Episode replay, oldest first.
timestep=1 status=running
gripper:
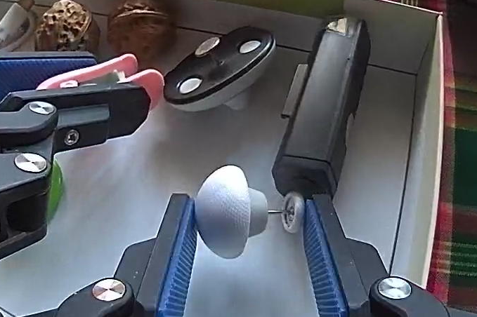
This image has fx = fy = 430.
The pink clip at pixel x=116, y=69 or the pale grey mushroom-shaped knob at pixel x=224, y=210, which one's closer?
the pale grey mushroom-shaped knob
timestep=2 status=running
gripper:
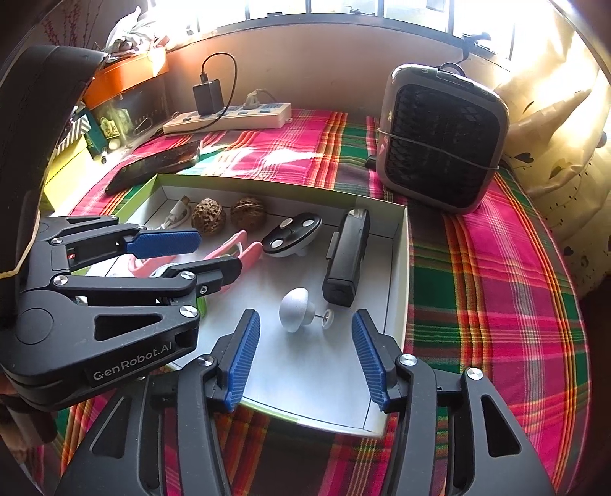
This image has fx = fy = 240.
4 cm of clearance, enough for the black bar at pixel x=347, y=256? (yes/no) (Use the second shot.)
yes
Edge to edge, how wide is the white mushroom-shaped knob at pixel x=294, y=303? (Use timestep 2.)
2.3 cm
